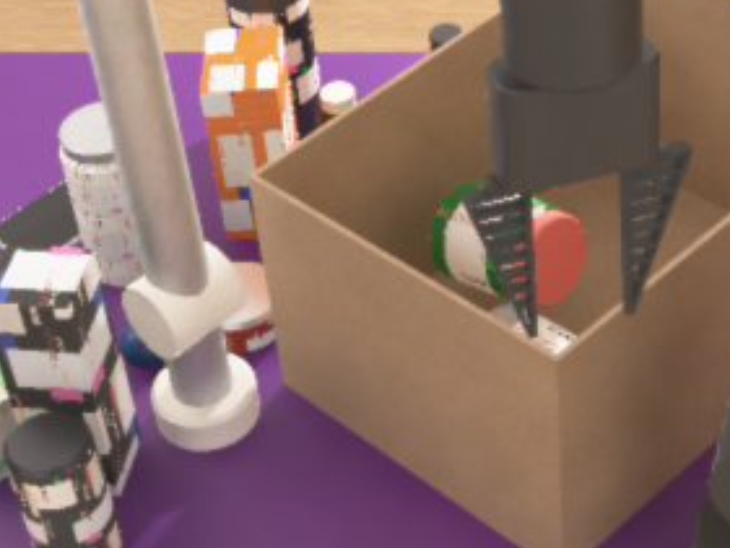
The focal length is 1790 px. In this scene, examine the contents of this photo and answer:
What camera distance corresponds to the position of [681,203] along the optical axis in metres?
1.589

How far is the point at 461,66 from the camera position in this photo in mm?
1447

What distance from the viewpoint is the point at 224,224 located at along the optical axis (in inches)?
63.01

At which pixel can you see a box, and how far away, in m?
(61, 346), 1.287 m

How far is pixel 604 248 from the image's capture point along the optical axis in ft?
5.102

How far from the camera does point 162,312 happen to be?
1.322 metres

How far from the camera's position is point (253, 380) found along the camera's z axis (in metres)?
1.432

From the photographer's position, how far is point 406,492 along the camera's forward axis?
137.3 cm

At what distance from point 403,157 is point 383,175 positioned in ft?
0.080

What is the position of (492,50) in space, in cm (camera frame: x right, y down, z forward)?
(10.3, -18.2, 146.8)

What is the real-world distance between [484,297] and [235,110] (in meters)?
0.264

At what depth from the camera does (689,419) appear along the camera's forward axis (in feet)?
4.378

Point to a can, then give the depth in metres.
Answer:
[63,494], 1.271 metres

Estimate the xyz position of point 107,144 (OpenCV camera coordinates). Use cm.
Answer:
(-21.4, -10.8, 148.2)
